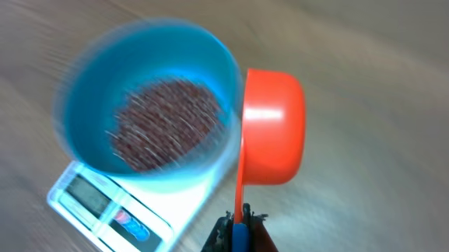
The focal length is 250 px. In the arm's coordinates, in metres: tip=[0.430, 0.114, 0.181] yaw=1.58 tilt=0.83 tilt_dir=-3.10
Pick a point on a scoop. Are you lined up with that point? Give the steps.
Scoop: pixel (274, 112)
Where the gripper would land if lowered vertically: (253, 241)
Error right in the image ≈ 0.011 m
Error up in the image ≈ 0.045 m
Image right, in the arm's axes = (cos(yaw), sin(yaw)) = (cos(1.58), sin(1.58)) = (-0.009, 1.000)
Image up, in the arm's axes = (-sin(yaw), cos(yaw)) = (-1.000, -0.009)
Move = error right × image right + error up × image up = 0.011 × (-0.009, 1.000) + 0.045 × (-1.000, -0.009) = (-0.045, 0.011) m
Goal = tip + move = (0.430, 0.114) + (-0.045, 0.011) = (0.385, 0.125) m
Length of the move = √((-0.045)² + 0.011²) = 0.046 m
Lined up (within 0.02 m)? 0.046 ≥ 0.02, so no
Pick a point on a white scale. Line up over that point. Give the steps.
White scale: pixel (130, 218)
Where the gripper would land if lowered vertically: (253, 241)
Error right in the image ≈ -0.131 m
Error up in the image ≈ 0.021 m
Image right, in the arm's axes = (cos(yaw), sin(yaw)) = (cos(1.58), sin(1.58)) = (-0.009, 1.000)
Image up, in the arm's axes = (-sin(yaw), cos(yaw)) = (-1.000, -0.009)
Move = error right × image right + error up × image up = -0.131 × (-0.009, 1.000) + 0.021 × (-1.000, -0.009) = (-0.020, -0.131) m
Goal = tip + move = (0.430, 0.114) + (-0.020, -0.131) = (0.410, -0.017) m
Length of the move = √((-0.020)² + (-0.131)²) = 0.133 m
Lined up already (within 0.02 m)? 0.133 ≥ 0.02, so no
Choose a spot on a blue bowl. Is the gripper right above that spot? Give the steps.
Blue bowl: pixel (154, 50)
Where the gripper would land if lowered vertically: (253, 241)
Error right in the image ≈ -0.108 m
Error up in the image ≈ 0.194 m
Image right, in the arm's axes = (cos(yaw), sin(yaw)) = (cos(1.58), sin(1.58)) = (-0.009, 1.000)
Image up, in the arm's axes = (-sin(yaw), cos(yaw)) = (-1.000, -0.009)
Move = error right × image right + error up × image up = -0.108 × (-0.009, 1.000) + 0.194 × (-1.000, -0.009) = (-0.193, -0.110) m
Goal = tip + move = (0.430, 0.114) + (-0.193, -0.110) = (0.237, 0.004) m
Length of the move = √((-0.193)² + (-0.110)²) = 0.222 m
Lined up (within 0.02 m)? 0.222 ≥ 0.02, so no
